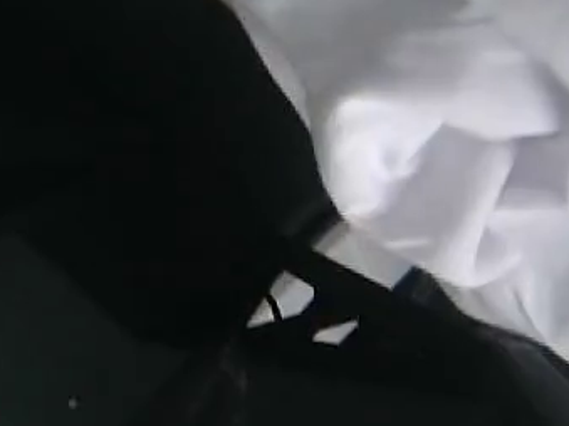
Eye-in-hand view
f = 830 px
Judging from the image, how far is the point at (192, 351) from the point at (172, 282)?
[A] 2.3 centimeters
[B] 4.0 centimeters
B
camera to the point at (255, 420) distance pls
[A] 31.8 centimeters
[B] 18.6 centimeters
A
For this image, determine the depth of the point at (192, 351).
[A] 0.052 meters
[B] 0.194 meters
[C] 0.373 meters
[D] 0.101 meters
C
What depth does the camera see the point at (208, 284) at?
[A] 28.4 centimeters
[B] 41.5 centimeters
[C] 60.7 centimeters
B
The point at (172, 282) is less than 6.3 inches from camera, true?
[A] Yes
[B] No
B
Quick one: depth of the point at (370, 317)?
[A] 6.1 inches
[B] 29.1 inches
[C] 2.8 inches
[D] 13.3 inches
D
